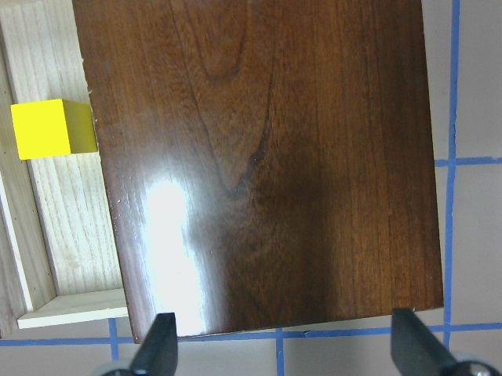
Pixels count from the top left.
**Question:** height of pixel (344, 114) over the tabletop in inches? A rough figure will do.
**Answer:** 7 in

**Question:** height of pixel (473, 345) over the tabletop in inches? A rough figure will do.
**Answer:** 0 in

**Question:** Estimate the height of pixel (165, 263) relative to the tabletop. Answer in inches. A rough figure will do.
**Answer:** 7 in

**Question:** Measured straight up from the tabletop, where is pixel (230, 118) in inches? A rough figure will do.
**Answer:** 7 in

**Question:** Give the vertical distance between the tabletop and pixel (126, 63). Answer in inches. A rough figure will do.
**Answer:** 7 in

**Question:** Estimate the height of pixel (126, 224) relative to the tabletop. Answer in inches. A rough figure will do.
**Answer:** 7 in

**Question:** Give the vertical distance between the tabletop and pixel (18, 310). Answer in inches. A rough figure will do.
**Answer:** 5 in

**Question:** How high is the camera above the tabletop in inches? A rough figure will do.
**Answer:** 20 in

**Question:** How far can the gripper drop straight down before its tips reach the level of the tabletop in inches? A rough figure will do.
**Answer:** 14 in

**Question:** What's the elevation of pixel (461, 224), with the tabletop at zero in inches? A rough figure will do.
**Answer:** 0 in

